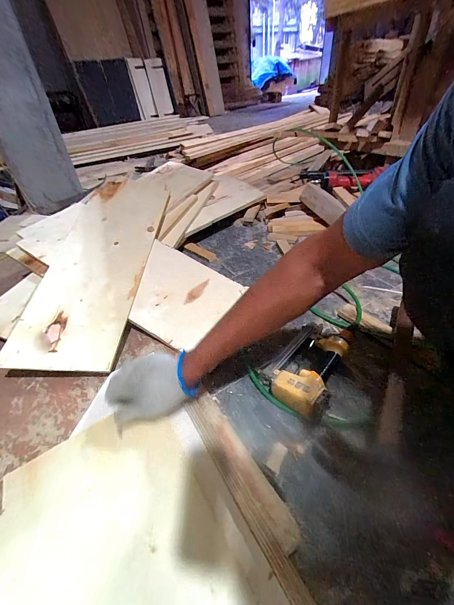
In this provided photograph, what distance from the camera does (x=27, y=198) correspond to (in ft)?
3.824

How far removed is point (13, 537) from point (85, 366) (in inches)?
9.72

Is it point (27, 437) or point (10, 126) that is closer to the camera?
point (27, 437)

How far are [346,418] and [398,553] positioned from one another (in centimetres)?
15.9

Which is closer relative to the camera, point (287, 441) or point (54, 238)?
point (287, 441)

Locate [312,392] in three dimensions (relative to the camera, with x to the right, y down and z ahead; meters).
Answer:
(0.138, 0.146, 0.429)

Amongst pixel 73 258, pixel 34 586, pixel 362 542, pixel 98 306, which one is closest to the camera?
pixel 34 586

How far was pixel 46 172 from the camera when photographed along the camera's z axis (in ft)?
3.813

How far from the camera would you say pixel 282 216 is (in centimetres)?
104.3

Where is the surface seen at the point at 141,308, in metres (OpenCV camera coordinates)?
(-0.195, 0.013, 0.609)

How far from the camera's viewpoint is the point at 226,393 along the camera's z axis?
19.55 inches

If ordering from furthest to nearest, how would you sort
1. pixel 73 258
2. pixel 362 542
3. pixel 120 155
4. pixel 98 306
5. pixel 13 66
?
1. pixel 120 155
2. pixel 13 66
3. pixel 73 258
4. pixel 98 306
5. pixel 362 542

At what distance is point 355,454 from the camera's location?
0.396m

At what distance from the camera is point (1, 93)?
0.953 meters

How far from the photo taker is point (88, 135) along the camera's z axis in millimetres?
2263

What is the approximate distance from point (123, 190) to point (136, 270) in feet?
1.306

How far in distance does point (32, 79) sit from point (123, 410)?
128.3 centimetres

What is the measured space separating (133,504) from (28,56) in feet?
4.741

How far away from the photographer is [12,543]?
31.7 cm

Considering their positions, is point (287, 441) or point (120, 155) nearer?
point (287, 441)

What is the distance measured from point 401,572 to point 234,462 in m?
0.218

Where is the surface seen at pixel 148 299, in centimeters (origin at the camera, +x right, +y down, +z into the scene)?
(-18.6, -0.8, 62.7)

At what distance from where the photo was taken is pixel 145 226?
0.783 m
